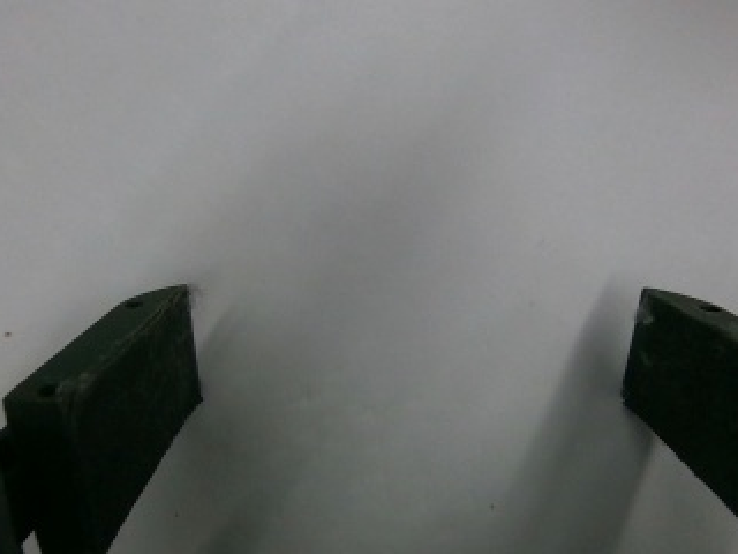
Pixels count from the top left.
closest to lens, the surface at (365, 502) or the surface at (416, 135):
The surface at (365, 502)
depth at the surface at (425, 497):
9.3 cm
the surface at (70, 54) z-depth:
12.2 cm
farther one between the surface at (644, 79) and the surface at (526, 488):
The surface at (644, 79)
depth of the surface at (1, 49):
12.2 cm
